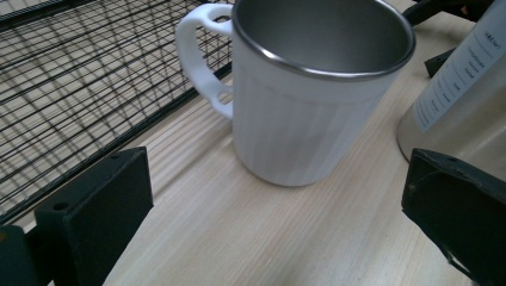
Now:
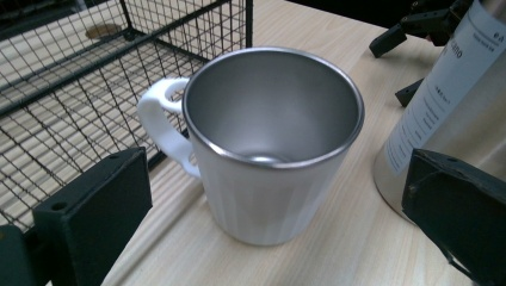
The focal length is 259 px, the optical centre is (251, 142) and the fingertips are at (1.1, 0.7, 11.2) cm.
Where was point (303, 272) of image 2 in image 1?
[323, 214]
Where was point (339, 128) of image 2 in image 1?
[383, 57]
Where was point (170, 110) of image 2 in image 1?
[214, 30]
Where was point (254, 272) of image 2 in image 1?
[275, 209]
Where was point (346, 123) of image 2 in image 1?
[392, 53]
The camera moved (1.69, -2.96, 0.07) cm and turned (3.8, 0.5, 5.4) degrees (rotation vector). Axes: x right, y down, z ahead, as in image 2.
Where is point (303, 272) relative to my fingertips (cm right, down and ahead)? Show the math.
Match in image 1: (323, 214)
Lens distortion: small
Corrected for the turn = (323, 214) rotated by (-3.8, -0.5, -5.4) degrees = (329, 225)
Shift in y = 225 - 272 = -47 px
Pixels from centre = 225 - 142 = 83 px
Depth = (focal length * move down - pixels from centre * move ahead) / shift = (259 * (-2.96) - 83 * 0.07) / (-47) = (-766.64 - 5.81) / (-47) = -772.45 / (-47) = 16.4 cm
Right of the camera = (x - centre x) * depth / focal length = (303 - 251) * 16.4 / 259 = 3.3 cm
Down from the camera = (y - centre y) * depth / focal length = (272 - 142) * 16.4 / 259 = 8.2 cm
From the fingertips = (right, down, depth) - fingertips = (3.3, 8.2, 16.4) - (1.1, 0.7, 11.2) = (2.2, 7.5, 5.2) cm
If I closed now, would that point be between the fingertips? no
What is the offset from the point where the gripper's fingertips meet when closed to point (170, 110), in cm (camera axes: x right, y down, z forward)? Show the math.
Match in image 1: (214, 30)
Lens distortion: small
Corrected for the turn = (214, 30) rotated by (-3.8, -0.5, -5.4) degrees = (203, 54)
Shift in y = 54 - 110 = -56 px
Pixels from centre = 54 - 142 = -88 px
Depth = (focal length * move down - pixels from centre * move ahead) / shift = (259 * (-2.96) - (-88) * 0.07) / (-56) = (-766.64 - (-6.16)) / (-56) = -760.48 / (-56) = 13.6 cm
Right of the camera = (x - centre x) * depth / focal length = (170 - 251) * 13.6 / 259 = -4.3 cm
Down from the camera = (y - centre y) * depth / focal length = (110 - 142) * 13.6 / 259 = -1.7 cm
From the fingertips = (right, down, depth) - fingertips = (-4.3, -1.7, 13.6) - (1.1, 0.7, 11.2) = (-5.4, -2.4, 2.4) cm
If I closed now, would that point be between the fingertips? no
